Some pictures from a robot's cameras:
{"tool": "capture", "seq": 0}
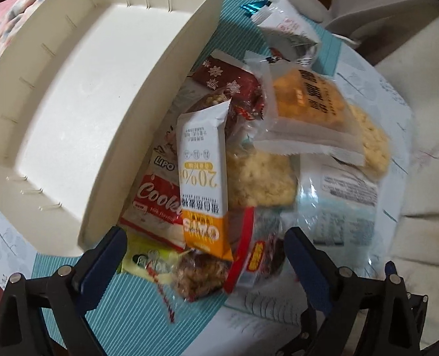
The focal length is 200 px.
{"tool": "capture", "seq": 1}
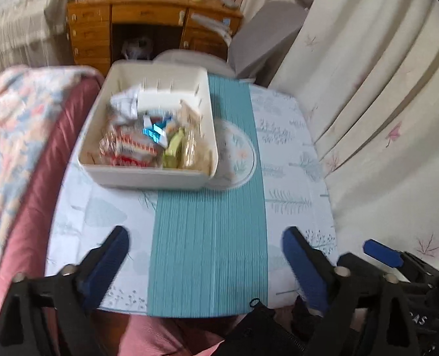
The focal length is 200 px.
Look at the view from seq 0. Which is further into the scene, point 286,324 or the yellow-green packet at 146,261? Point 286,324.
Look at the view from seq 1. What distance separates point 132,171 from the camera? 0.303m.
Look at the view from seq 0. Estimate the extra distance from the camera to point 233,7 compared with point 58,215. 0.053m.
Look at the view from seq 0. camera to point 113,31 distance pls 0.204m.
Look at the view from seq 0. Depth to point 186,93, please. 0.198m.
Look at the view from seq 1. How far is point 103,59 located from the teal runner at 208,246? 1.491m.
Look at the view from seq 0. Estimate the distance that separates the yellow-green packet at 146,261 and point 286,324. 0.198m.
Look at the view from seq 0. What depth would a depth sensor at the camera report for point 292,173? 0.185m.
